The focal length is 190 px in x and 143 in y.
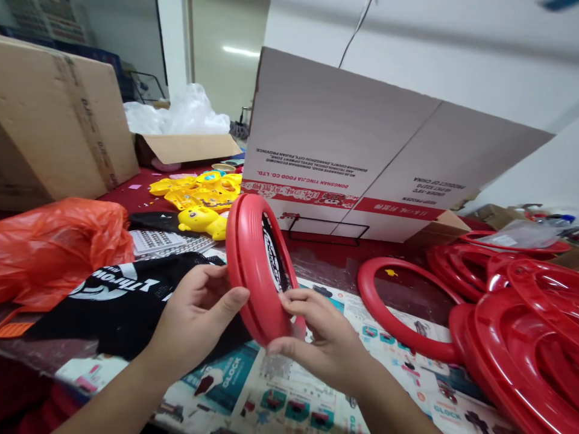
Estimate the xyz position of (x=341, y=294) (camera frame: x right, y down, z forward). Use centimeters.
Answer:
(11.9, 23.6, 44.7)

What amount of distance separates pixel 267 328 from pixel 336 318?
0.066m

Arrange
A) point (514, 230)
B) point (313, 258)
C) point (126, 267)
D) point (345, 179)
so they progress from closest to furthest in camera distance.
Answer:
point (126, 267), point (345, 179), point (313, 258), point (514, 230)

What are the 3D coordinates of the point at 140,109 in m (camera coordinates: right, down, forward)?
(-0.583, -0.558, 0.759)

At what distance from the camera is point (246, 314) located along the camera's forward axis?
17.7 cm

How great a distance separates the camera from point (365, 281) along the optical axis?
479 mm

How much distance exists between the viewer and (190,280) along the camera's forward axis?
17.5cm

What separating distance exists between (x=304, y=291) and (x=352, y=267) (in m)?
0.364

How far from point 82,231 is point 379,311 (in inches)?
24.28

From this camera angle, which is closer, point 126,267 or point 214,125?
point 126,267

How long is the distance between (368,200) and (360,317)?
36.0 centimetres

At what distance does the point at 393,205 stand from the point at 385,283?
280 millimetres

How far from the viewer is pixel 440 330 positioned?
43.0cm

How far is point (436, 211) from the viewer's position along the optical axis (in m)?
0.576

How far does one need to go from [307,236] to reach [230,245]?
17.38 inches

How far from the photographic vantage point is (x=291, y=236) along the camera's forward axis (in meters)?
0.599

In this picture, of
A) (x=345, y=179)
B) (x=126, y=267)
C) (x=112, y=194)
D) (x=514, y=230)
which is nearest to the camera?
(x=126, y=267)

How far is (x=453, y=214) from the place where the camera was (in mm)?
730

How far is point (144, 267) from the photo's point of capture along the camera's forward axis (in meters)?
0.346

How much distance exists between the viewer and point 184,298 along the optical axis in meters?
0.165

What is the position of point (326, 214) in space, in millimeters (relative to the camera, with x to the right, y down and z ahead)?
(106, -9, 558)

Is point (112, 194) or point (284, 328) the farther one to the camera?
point (112, 194)

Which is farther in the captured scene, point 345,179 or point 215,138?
point 215,138
